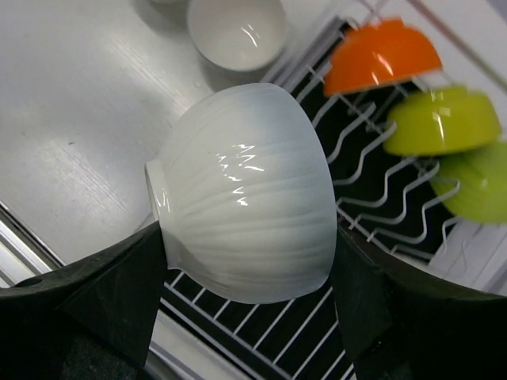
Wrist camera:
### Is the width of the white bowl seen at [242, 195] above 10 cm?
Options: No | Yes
No

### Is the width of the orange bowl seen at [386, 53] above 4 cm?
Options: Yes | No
Yes

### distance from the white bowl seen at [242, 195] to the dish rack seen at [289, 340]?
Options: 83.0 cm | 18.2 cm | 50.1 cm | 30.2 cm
30.2 cm

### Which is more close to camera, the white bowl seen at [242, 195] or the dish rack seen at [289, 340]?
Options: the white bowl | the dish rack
the white bowl

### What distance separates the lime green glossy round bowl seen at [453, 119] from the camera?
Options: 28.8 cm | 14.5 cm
28.8 cm

